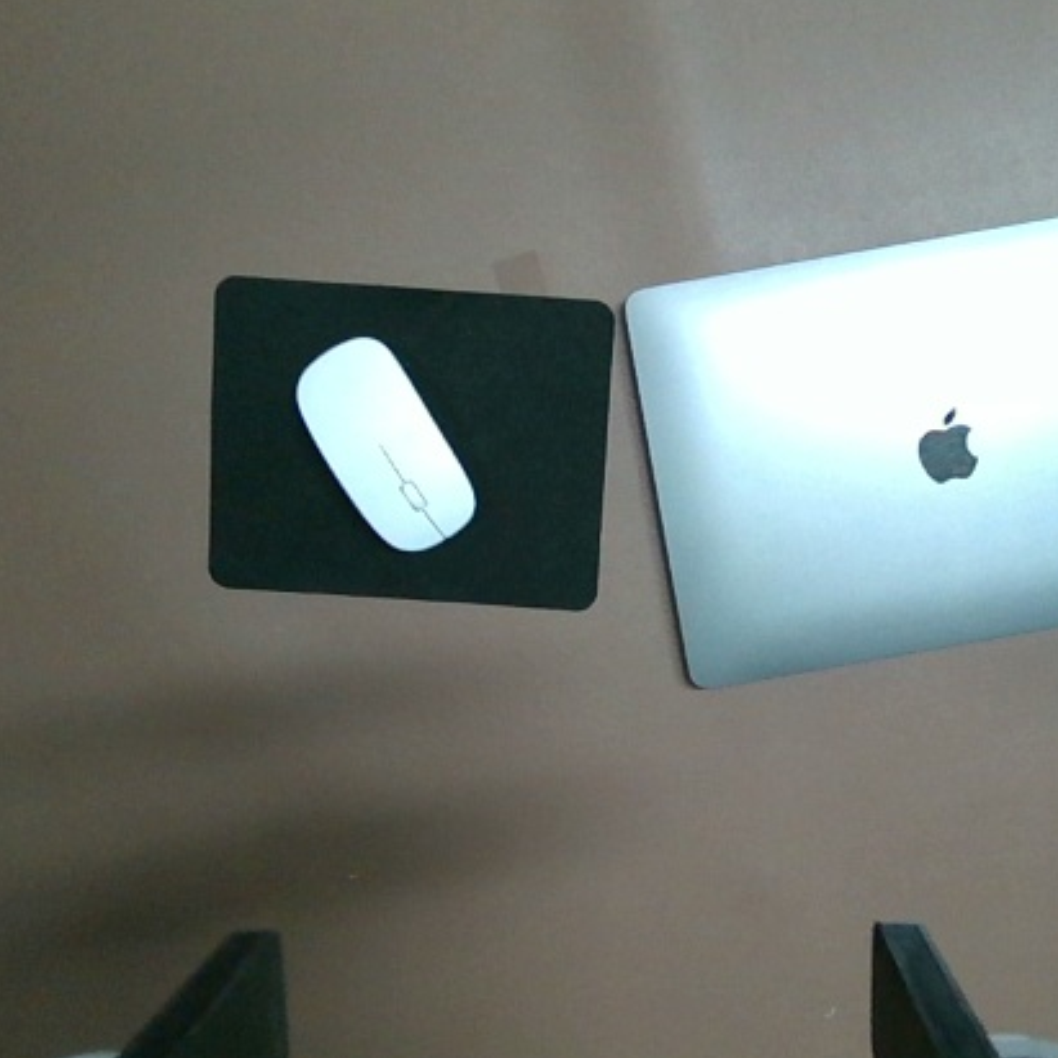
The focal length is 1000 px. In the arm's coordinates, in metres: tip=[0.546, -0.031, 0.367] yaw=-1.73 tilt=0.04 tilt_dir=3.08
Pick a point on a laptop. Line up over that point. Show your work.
Laptop: at (938, 444)
Going straight down, the gripper lands at: (625, 599)
Error right in the image ≈ 0.166 m
Error up in the image ≈ 0.079 m
Image right, in the arm's axes = (cos(yaw), sin(yaw)) = (cos(-1.73), sin(-1.73)) = (-0.159, -0.987)
Image up, in the arm's axes = (-sin(yaw), cos(yaw)) = (0.987, -0.159)
Move = error right · image right + error up · image up = 0.166 · (-0.159, -0.987) + 0.079 · (0.987, -0.159) = (0.052, -0.176) m
New position = tip + move = (0.546, -0.031) + (0.052, -0.176) = (0.598, -0.207) m
Distance to move = √(0.052² + (-0.176)²) = 0.184 m
Already lined up (within 0.02 m)? 0.184 ≥ 0.02, so no
